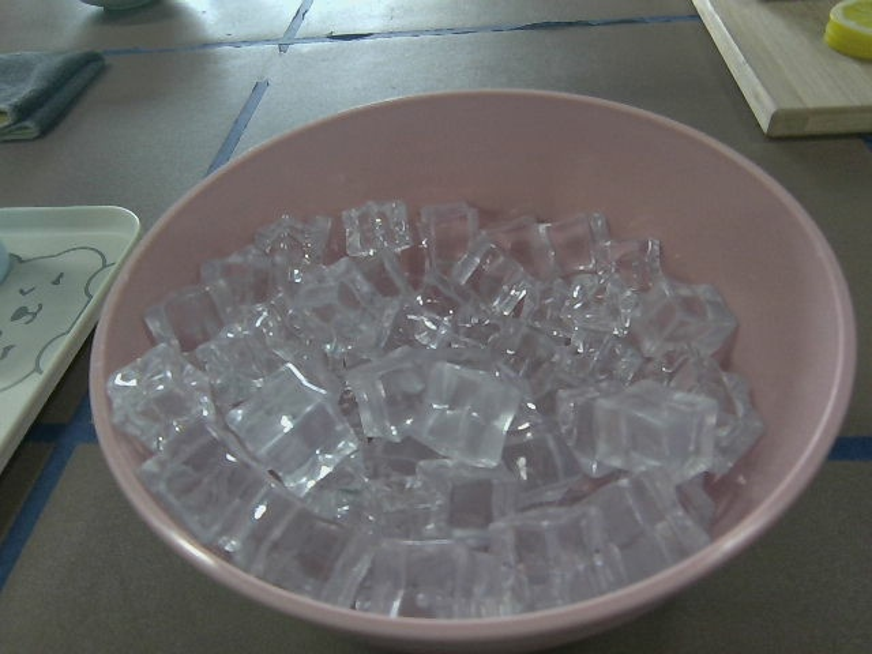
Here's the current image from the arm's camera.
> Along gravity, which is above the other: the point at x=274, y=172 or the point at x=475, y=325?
point at x=274, y=172
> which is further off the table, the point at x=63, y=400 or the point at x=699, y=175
point at x=699, y=175
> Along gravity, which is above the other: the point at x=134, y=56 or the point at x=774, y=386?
point at x=774, y=386
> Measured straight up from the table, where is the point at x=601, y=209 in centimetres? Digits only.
5.9
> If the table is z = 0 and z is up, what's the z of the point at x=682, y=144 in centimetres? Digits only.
9.2
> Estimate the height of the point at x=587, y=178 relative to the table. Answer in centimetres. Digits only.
6.9
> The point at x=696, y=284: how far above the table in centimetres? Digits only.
5.7
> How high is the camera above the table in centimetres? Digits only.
21.4
